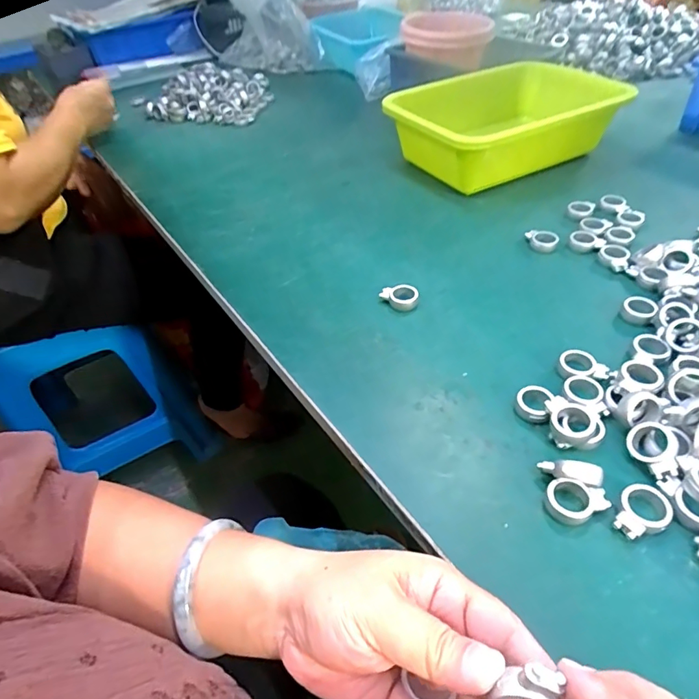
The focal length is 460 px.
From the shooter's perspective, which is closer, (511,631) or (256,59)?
(511,631)

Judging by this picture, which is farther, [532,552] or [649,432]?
[649,432]

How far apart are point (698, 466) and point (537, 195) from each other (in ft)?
1.204

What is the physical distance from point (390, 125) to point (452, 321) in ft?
1.326

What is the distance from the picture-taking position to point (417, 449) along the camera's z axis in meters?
0.309

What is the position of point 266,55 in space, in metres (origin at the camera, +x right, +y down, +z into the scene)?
(-0.188, -0.663, 1.045)

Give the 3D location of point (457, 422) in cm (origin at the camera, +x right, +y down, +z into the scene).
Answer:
(7.6, 5.1, 32.5)

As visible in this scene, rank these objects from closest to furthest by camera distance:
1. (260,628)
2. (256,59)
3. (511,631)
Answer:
(511,631) → (260,628) → (256,59)

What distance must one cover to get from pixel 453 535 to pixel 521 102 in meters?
0.655

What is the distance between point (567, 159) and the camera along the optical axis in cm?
58.4

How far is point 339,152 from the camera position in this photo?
0.679m

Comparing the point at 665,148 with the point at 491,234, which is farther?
the point at 665,148

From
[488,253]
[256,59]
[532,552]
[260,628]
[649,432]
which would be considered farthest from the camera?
[256,59]

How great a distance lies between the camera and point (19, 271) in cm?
66.8

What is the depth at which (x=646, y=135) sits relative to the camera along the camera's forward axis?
0.629 metres

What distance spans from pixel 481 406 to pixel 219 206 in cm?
39.7

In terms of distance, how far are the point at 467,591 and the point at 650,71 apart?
95.2 centimetres

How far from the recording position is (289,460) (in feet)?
3.906

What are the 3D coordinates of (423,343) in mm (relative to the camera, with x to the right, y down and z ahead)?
(60, -4, 377)

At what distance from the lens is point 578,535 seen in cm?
26.3

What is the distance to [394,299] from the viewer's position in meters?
0.413

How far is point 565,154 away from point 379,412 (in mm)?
441

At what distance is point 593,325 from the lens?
385mm
